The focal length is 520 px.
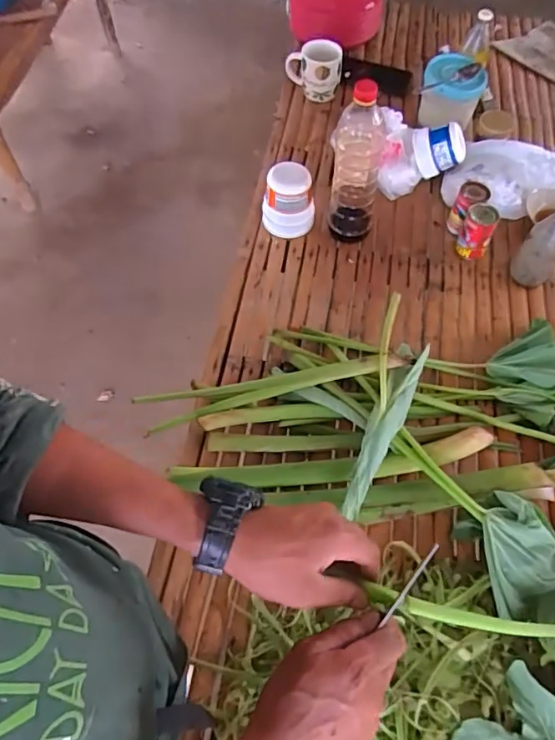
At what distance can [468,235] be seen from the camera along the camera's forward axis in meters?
0.877

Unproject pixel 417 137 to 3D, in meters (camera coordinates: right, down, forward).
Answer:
(0.266, -0.437, 0.971)

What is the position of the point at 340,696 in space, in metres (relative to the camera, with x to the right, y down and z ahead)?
(0.046, 0.231, 0.367)

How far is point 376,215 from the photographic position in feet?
3.173

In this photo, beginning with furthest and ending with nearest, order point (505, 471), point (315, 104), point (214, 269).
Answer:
point (214, 269)
point (315, 104)
point (505, 471)

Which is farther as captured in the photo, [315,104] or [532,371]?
[315,104]

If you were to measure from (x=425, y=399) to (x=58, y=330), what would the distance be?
1528 mm

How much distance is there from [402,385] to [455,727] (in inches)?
16.05

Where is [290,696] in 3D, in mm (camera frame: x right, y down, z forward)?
(11, 232, 371)

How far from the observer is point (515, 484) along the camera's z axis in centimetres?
67.2

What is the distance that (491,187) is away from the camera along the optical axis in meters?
0.897

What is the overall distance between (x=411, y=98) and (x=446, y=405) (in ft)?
2.120

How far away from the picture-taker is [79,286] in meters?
1.963

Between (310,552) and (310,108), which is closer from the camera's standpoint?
(310,552)

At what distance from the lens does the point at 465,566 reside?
2.138 feet

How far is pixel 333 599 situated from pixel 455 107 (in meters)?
0.968

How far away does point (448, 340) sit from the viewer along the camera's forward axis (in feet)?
2.743

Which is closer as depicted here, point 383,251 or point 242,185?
point 383,251

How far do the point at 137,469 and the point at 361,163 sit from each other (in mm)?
611

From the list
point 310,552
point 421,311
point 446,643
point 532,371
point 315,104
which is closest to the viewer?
point 310,552

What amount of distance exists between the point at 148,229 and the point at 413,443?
1562 millimetres

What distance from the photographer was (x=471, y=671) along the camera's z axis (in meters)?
0.581

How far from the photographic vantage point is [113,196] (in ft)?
6.673
